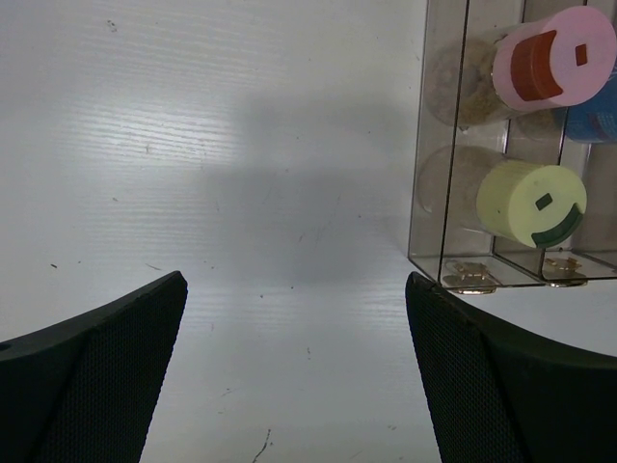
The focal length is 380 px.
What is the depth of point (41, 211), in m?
0.267
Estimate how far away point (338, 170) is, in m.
0.294
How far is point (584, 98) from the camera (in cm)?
19.4
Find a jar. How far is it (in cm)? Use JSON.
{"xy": [553, 62], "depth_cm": 18.7}
